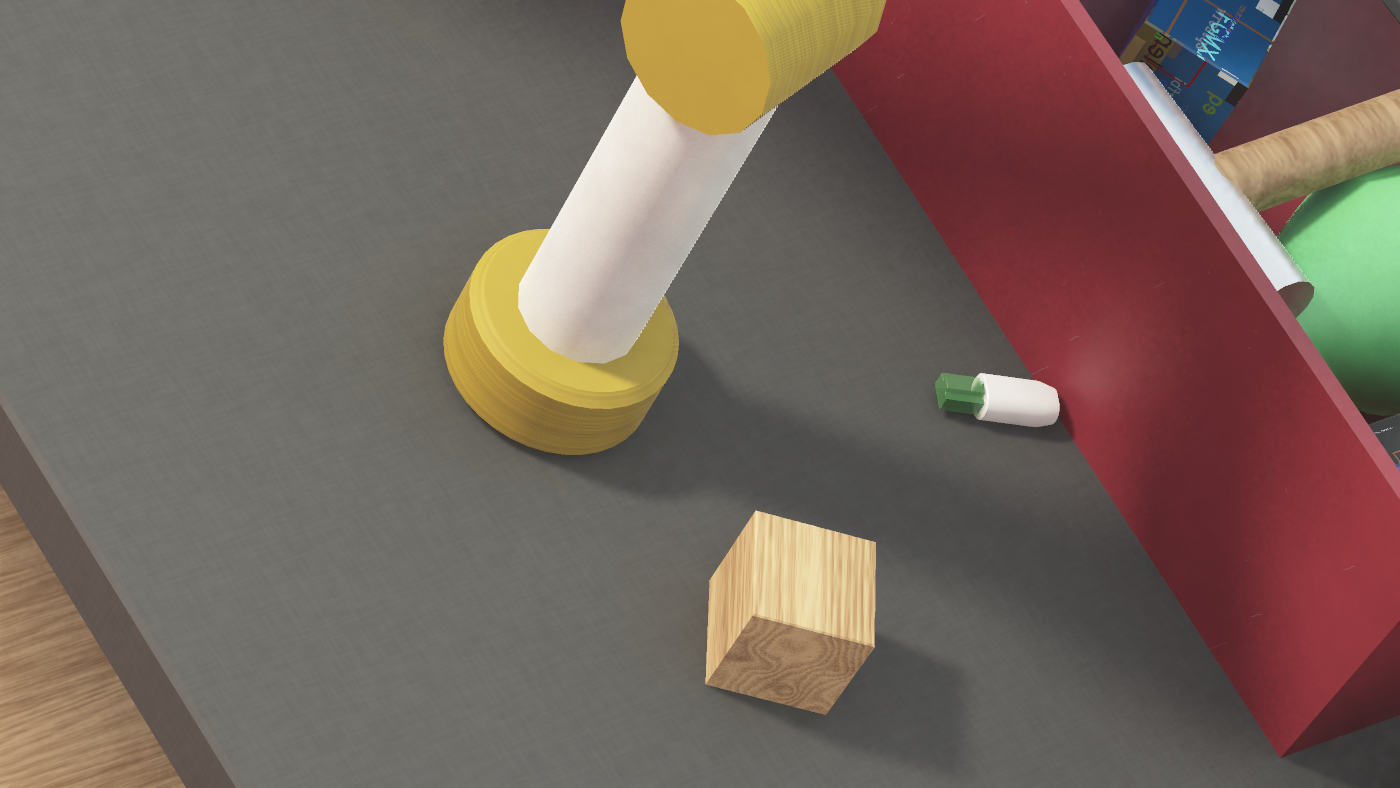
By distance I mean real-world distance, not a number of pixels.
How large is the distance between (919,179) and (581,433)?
20.9 cm

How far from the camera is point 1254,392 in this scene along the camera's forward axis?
1.62 meters

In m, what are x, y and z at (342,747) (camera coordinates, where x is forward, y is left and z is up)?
(1.504, 0.113, -0.112)

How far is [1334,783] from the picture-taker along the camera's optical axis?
1.65 meters

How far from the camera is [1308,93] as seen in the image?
185.4 centimetres

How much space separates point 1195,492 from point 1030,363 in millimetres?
91

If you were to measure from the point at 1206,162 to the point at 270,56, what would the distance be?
13.09 inches

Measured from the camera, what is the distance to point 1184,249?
163.0 centimetres

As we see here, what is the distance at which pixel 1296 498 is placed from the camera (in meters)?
1.61

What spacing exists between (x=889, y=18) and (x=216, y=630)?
378 millimetres

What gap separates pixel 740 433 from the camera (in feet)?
5.39

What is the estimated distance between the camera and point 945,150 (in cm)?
172.4

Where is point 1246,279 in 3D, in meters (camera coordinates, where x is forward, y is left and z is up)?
(1.608, -0.184, 0.039)

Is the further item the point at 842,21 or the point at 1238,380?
the point at 1238,380

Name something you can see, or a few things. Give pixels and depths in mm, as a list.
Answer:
- block (791,613): 1548 mm

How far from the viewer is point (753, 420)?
1.65m
